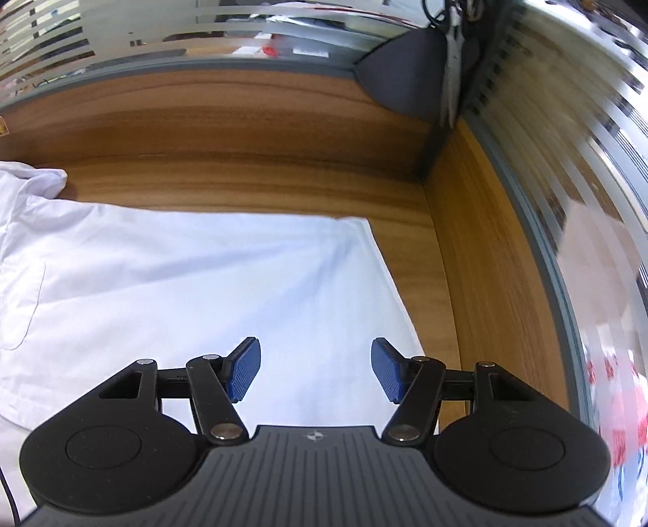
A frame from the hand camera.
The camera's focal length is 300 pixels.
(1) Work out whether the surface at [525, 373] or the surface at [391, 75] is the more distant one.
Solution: The surface at [391, 75].
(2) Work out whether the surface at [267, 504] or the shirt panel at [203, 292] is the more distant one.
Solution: The shirt panel at [203, 292].
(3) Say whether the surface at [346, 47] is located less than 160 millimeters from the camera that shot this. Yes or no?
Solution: No.
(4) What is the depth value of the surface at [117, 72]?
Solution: 242 millimeters.
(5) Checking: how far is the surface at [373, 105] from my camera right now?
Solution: 316 millimeters.
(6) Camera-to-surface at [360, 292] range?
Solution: 285 millimeters.
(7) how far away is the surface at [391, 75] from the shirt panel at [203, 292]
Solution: 303 millimeters.
